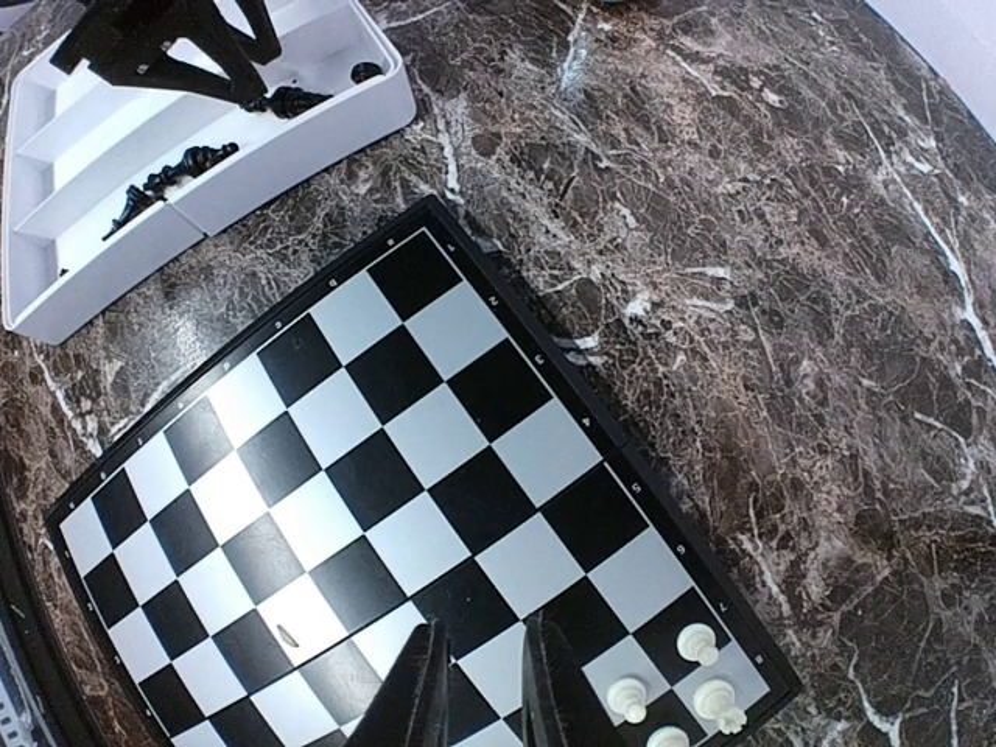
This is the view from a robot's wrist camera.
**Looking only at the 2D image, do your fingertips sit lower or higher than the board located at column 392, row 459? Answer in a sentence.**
The fingertips are lower in the 2D image.

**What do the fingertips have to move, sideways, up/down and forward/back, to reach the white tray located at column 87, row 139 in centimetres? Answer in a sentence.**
My fingers reach the white tray once I move 29.7 cm to the left, 11.9 cm up and 27.9 cm forward.

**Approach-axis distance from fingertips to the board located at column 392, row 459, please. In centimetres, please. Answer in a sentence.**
To be level with the board, the gripper must still advance 11.5 cm.

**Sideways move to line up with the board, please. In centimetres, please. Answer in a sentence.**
The left/right displacement of the board relative to the tool tip is 3.8 cm to the left.

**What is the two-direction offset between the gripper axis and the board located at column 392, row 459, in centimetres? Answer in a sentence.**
In the tool frame, pointing the fingers straight at the board located at column 392, row 459 calls for a shift of 3.8 cm to the left and 3.6 cm down.

